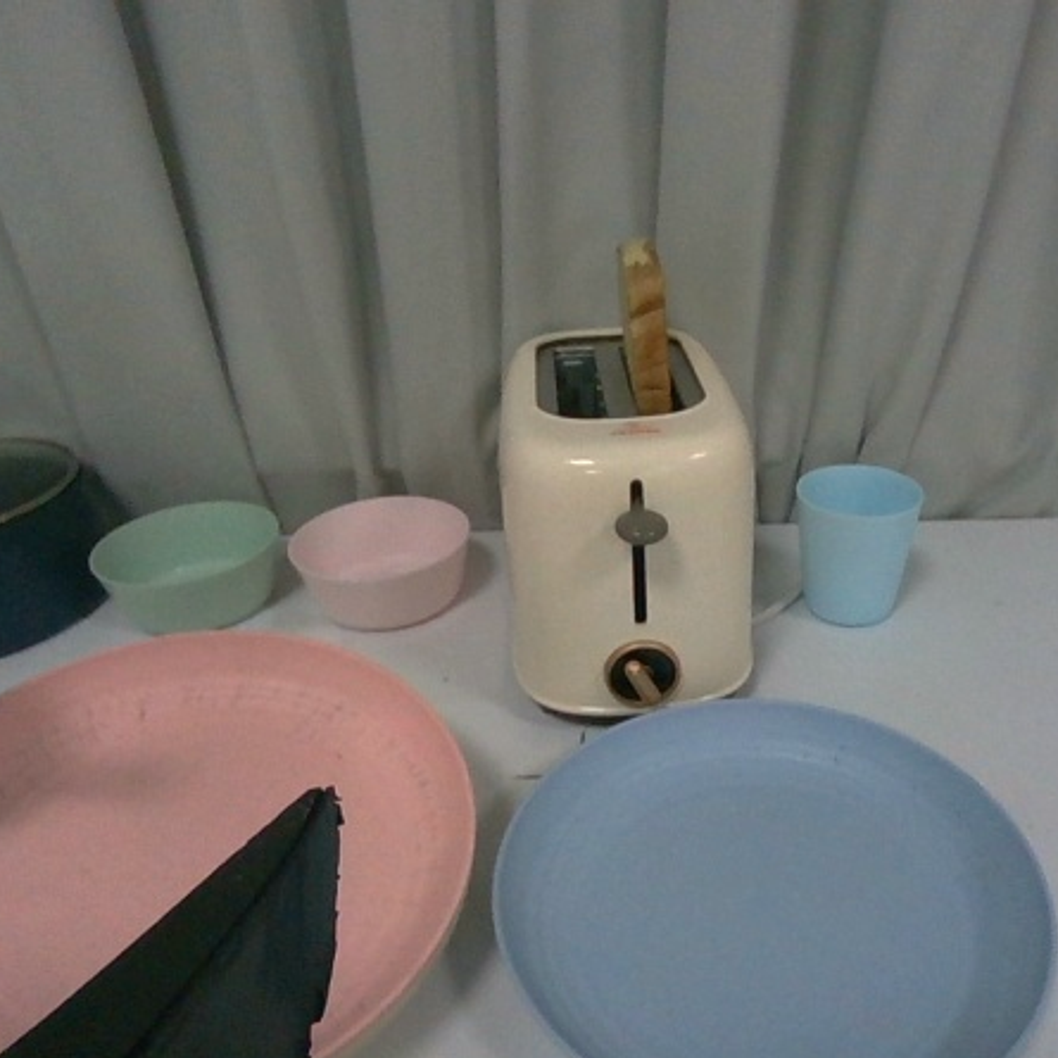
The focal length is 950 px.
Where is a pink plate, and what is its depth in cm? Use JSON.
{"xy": [136, 761], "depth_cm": 46.2}
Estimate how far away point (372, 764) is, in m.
0.465
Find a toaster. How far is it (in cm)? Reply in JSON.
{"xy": [626, 505], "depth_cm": 45.4}
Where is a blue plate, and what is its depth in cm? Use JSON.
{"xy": [776, 916], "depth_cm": 39.9}
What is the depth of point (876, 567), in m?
0.578
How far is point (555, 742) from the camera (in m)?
0.509
